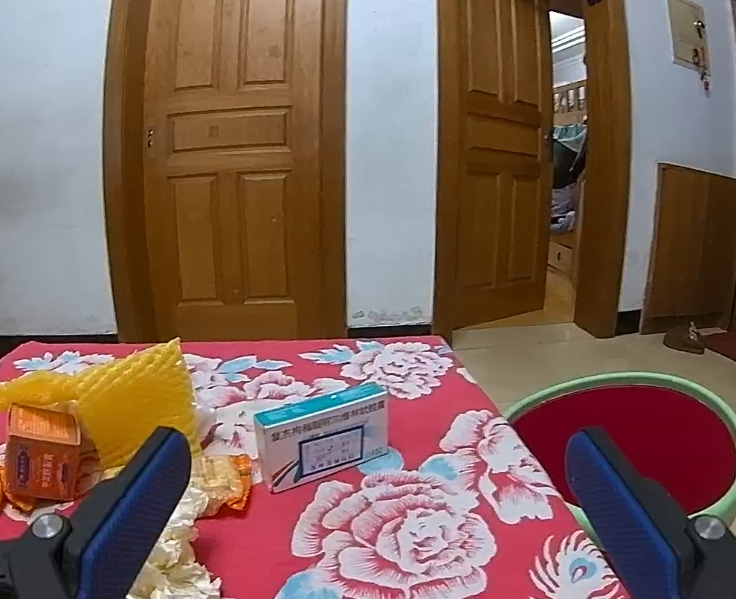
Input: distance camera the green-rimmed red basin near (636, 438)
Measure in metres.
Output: 0.42 m
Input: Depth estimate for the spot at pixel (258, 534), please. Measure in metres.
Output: 0.22 m
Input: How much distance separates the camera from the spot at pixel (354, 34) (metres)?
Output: 1.53 m
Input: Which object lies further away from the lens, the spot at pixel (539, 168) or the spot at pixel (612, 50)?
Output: the spot at pixel (539, 168)
